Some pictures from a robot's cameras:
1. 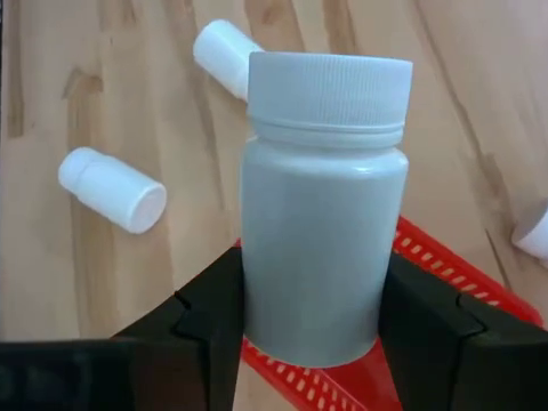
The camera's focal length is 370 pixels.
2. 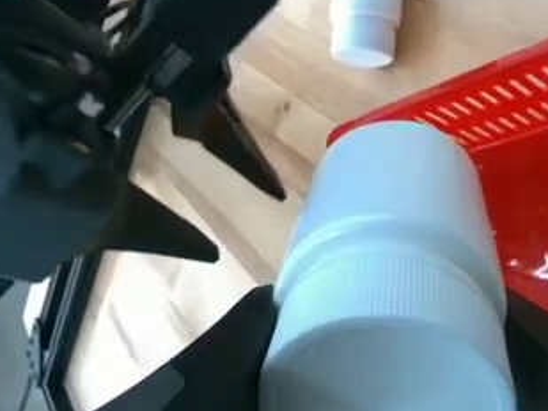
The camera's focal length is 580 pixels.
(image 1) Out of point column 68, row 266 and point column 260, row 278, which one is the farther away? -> point column 68, row 266
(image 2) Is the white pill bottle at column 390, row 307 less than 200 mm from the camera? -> yes
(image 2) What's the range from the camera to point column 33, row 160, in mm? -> 157
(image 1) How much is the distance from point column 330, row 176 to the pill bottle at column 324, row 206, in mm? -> 6
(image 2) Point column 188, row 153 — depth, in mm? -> 514
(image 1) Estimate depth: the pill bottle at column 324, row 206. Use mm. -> 74
